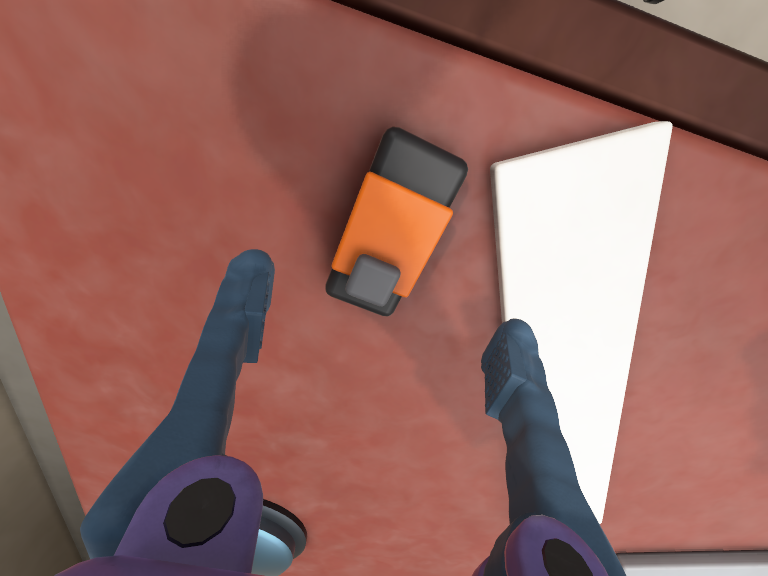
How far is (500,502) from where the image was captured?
1.359ft

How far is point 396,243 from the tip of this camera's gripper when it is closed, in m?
0.076

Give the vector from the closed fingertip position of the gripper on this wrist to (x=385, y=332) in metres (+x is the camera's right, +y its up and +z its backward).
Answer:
(0.000, -0.032, -0.146)

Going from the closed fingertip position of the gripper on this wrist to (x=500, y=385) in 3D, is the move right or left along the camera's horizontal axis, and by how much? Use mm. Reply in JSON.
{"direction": "right", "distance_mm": 42}

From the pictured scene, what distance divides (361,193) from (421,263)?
0.062m

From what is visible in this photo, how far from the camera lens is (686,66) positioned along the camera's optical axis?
0.661 feet

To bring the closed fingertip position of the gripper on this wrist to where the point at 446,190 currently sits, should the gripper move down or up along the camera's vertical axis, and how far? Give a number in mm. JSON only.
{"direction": "up", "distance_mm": 74}

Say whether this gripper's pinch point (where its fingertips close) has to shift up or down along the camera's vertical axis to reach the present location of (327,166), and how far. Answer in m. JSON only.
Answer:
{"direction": "up", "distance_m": 0.098}

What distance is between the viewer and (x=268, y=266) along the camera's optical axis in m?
0.115

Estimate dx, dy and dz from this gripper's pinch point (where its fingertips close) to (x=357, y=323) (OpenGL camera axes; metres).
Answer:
(-0.026, -0.023, -0.141)

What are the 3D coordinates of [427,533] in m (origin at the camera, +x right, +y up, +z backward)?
(0.068, -0.383, -0.460)

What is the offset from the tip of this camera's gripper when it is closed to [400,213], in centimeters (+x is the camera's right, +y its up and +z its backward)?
(1.0, 5.9, -5.4)

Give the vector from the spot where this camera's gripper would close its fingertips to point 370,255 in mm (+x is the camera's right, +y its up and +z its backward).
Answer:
(-10, 33, -68)

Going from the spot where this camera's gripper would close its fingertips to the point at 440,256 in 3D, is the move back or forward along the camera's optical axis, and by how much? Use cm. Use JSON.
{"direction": "forward", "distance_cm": 10.8}

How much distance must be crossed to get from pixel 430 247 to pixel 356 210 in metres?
0.055

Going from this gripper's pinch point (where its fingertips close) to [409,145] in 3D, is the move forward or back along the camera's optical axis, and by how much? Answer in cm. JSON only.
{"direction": "forward", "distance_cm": 4.3}

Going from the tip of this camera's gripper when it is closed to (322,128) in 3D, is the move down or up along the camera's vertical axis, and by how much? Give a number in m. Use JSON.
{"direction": "up", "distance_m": 0.120}

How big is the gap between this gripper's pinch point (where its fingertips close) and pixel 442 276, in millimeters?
128

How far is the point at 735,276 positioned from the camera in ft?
0.807

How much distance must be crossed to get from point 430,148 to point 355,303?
0.122 m
